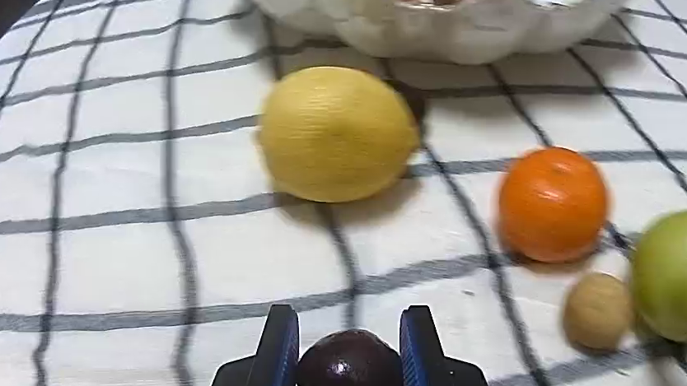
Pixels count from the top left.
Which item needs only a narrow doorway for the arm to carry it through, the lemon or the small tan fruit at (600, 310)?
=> the small tan fruit
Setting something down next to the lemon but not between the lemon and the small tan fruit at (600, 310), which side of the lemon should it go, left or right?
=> left
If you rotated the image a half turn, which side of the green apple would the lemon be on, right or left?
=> right
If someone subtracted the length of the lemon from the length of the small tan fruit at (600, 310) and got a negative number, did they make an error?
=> no
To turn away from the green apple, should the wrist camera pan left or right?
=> left
